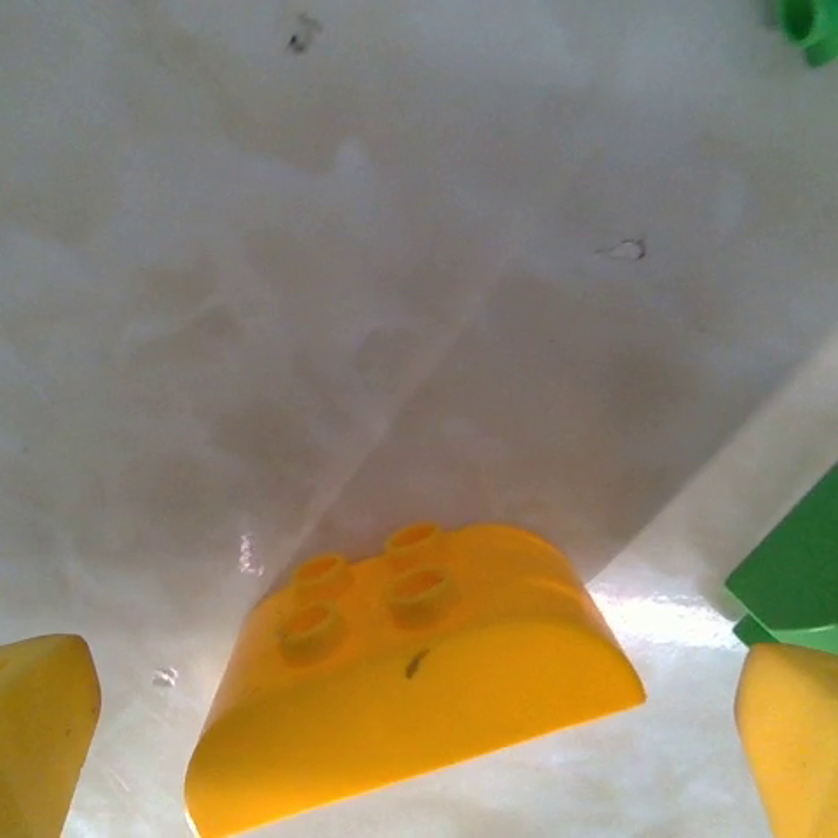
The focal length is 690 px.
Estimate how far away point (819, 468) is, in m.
0.116
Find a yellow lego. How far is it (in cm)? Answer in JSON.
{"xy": [409, 662], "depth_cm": 8.9}
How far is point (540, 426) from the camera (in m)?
0.113
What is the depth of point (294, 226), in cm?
10.4
